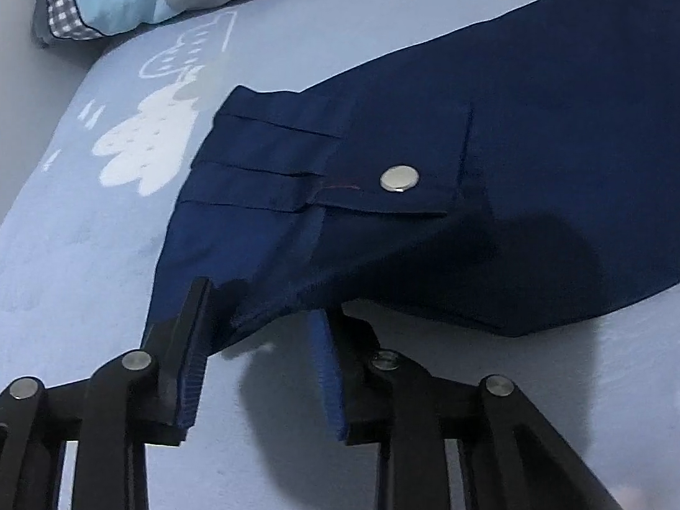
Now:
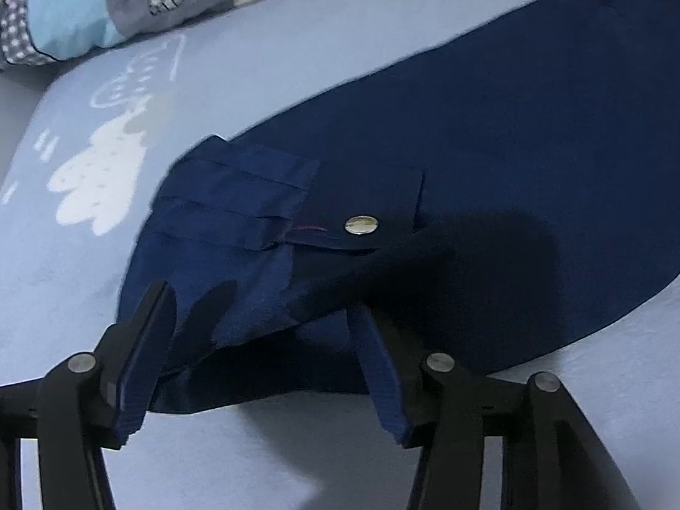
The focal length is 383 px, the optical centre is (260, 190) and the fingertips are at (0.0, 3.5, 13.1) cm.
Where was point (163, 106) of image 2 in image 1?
[214, 75]
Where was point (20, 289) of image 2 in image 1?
[57, 249]
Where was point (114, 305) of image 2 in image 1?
[154, 263]
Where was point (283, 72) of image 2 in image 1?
[338, 44]
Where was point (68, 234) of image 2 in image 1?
[111, 195]
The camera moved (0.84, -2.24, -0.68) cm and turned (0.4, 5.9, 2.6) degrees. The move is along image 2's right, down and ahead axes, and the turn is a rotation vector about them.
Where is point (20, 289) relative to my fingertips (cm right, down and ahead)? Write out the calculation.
Match in image 1: (57, 249)
Lens distortion: too large to triangulate
Estimated depth ≈ 25.1 cm
Right of the camera ≈ -18.8 cm
Down from the camera ≈ 7.7 cm
From the fingertips = (right, down, depth) − fingertips = (-18.8, 7.7, 25.1) − (0.0, 3.5, 13.1) = (-18.8, 4.2, 12.0) cm
Between the fingers? no
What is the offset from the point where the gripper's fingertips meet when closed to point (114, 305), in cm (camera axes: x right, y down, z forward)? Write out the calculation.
Match in image 1: (154, 263)
Lens distortion: too large to triangulate
Estimated depth ≈ 20.9 cm
Right of the camera ≈ -8.7 cm
Down from the camera ≈ 6.8 cm
From the fingertips = (right, down, depth) − fingertips = (-8.7, 6.8, 20.9) − (0.0, 3.5, 13.1) = (-8.7, 3.3, 7.8) cm
Between the fingers? no
